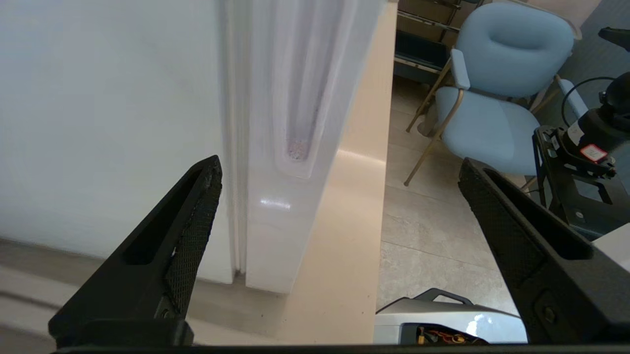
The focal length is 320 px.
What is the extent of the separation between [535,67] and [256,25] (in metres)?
1.786

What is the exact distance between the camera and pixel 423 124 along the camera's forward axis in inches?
78.69

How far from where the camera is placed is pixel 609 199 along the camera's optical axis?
0.614m

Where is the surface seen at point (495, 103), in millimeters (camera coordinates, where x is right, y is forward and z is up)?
(869, 1549, 374)

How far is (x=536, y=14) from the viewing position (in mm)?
1354

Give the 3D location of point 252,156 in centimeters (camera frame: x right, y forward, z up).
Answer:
(-3.2, 15.7, 1.2)

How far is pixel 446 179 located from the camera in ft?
6.163

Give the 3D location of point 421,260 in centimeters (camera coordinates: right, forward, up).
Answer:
(50.3, 152.9, -38.1)

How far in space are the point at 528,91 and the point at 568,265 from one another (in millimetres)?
1843

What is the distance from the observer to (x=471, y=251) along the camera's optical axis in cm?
161.7

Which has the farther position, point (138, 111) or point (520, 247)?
point (138, 111)

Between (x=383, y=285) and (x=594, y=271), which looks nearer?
(x=594, y=271)

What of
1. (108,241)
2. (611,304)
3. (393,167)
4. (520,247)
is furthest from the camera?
(393,167)

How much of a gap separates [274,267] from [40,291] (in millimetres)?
180

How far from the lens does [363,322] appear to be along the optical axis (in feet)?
0.969

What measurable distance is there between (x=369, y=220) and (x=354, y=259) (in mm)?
57

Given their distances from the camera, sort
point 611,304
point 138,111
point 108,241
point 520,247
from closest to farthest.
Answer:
point 611,304 < point 520,247 < point 138,111 < point 108,241

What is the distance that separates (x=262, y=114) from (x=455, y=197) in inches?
72.95

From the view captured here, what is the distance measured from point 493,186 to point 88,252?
0.307 meters

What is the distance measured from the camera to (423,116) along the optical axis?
6.850 feet

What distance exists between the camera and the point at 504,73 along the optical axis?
4.951 ft

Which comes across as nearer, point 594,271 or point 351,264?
point 594,271

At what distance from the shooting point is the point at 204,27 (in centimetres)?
10.5
